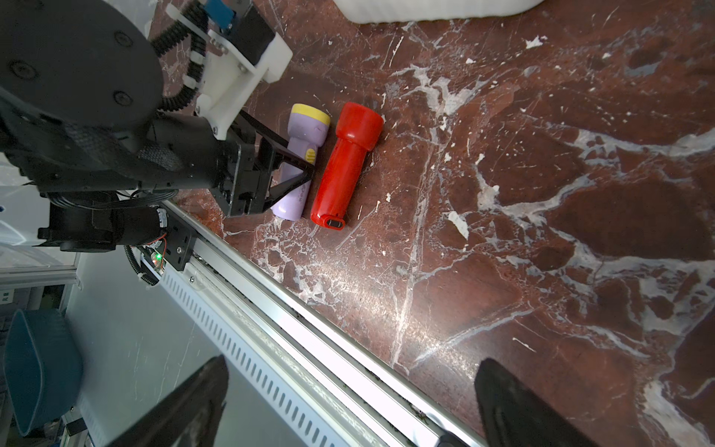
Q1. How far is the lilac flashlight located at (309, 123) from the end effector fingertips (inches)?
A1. 9.4 in

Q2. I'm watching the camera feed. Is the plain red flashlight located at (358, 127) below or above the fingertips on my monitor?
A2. above

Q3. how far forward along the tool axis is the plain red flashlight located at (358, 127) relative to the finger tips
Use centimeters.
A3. 19.7 cm

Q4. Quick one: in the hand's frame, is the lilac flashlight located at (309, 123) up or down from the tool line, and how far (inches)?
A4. up: 2.3 in

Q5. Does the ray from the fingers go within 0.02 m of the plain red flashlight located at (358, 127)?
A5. nope

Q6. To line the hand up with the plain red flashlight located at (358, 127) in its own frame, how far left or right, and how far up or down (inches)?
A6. right: 0.3 in / up: 2.3 in

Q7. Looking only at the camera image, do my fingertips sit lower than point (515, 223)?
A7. yep

